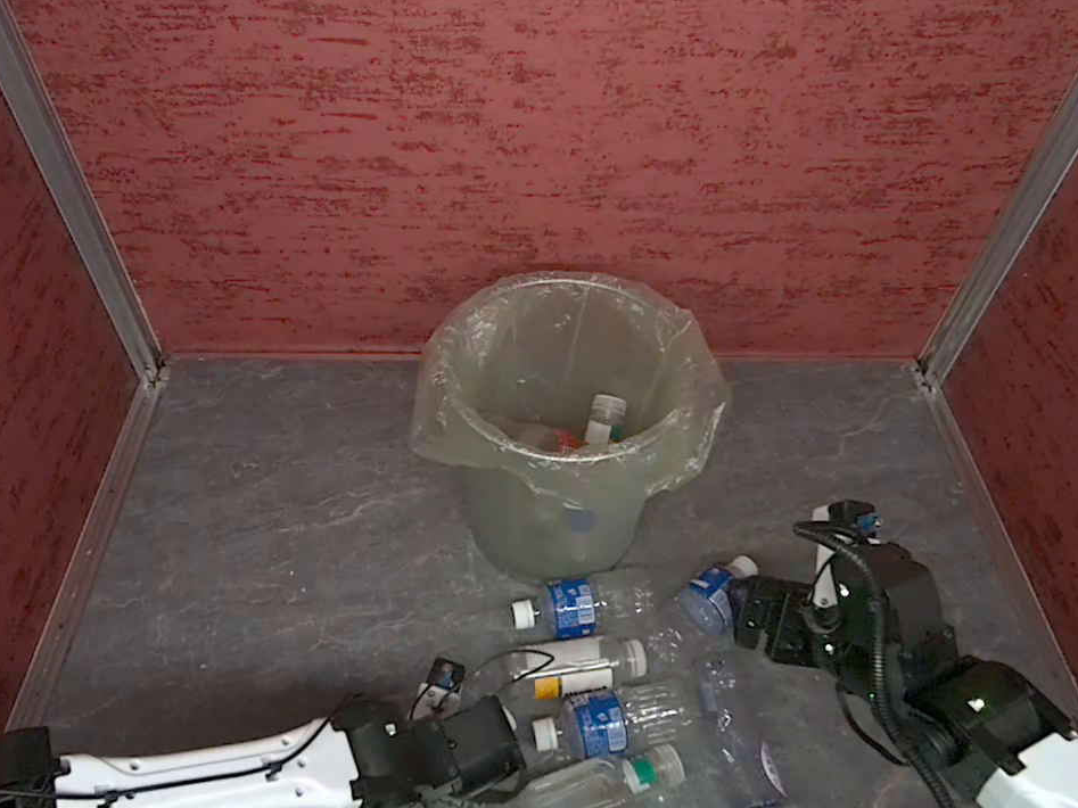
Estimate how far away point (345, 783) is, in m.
0.535
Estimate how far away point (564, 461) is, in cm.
76.6
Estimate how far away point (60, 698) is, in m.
0.920
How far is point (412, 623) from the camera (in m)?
0.967
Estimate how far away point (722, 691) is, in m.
0.913
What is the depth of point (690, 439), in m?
0.817
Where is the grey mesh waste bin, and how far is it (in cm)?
(564, 404), 102.1 cm
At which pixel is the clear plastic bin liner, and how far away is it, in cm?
(579, 392), 101.0 cm
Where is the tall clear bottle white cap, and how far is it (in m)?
(751, 740), 0.885 m
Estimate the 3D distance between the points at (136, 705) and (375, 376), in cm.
54.3
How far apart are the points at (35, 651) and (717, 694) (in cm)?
81.1
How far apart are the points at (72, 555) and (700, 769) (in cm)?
82.9
